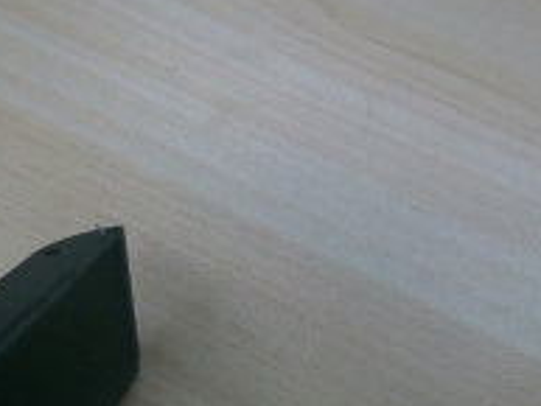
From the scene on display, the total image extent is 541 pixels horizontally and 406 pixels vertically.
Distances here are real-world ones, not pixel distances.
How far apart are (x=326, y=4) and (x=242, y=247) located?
6.1 cm

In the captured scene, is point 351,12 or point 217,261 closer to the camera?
point 217,261

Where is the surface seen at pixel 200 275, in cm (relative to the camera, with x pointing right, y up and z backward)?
(-1.2, -1.3, -11.0)

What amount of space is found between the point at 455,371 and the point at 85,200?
0.243 feet

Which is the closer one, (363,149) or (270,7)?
(363,149)

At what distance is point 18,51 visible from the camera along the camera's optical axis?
14.0 cm

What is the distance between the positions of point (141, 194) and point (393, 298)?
2.02 inches

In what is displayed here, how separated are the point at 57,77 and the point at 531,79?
0.10 metres

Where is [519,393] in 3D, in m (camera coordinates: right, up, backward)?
(0.040, -0.031, -0.093)

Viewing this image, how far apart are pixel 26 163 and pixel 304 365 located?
6.8 centimetres

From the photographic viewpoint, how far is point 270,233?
11.2cm

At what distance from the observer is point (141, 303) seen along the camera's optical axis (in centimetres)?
10.9

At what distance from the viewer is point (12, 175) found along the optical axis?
0.12 meters

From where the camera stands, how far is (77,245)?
81mm

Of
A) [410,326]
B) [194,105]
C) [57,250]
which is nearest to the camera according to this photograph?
[57,250]

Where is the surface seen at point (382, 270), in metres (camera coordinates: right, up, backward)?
(0.020, -0.012, -0.106)

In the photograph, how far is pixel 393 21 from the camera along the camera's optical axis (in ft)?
0.43

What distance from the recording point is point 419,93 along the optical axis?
0.12 m

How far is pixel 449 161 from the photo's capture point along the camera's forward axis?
0.375 feet

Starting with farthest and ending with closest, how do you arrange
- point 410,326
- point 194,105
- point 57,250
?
point 194,105
point 410,326
point 57,250

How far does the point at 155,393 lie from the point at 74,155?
0.05 meters

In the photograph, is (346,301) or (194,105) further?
(194,105)

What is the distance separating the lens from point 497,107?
11.9 cm
